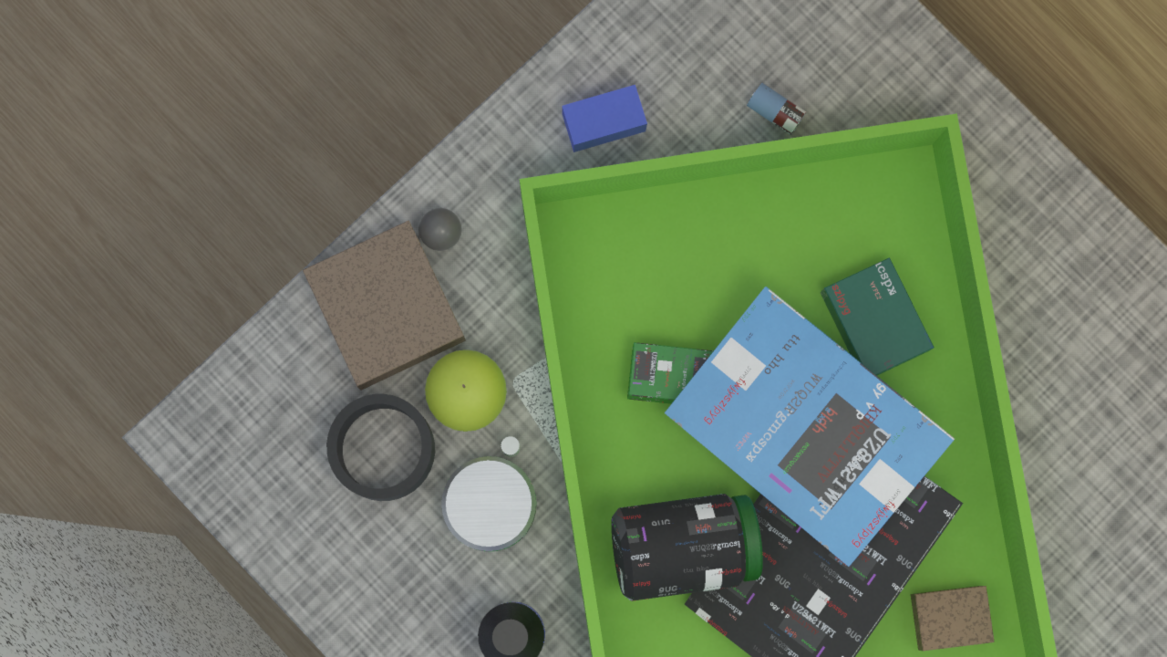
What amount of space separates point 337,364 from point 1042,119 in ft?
2.640

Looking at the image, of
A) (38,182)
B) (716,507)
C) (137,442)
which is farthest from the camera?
(38,182)

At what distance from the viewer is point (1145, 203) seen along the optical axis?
1.989 m

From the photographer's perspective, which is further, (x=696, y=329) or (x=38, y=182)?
(x=38, y=182)

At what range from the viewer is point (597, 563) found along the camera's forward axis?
5.732 ft

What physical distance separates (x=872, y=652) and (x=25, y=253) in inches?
51.66

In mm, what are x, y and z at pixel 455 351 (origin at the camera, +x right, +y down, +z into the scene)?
(-116, 21, 1732)

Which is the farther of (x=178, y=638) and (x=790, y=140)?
(x=178, y=638)

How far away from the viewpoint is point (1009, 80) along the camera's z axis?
2029 mm

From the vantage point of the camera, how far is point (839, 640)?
1.677 meters

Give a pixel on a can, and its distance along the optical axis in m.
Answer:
(489, 504), 1.721 m

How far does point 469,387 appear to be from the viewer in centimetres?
170.2

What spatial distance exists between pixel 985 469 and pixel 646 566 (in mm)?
349

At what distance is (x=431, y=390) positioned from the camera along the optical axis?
1.714 metres

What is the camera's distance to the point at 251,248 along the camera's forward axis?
8.230 ft

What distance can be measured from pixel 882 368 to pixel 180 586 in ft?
2.905

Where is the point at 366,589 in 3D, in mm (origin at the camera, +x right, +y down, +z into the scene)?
(-197, 238, 1744)

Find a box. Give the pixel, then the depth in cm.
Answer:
[952, 618], 172.0 cm

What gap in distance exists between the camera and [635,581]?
5.363 ft
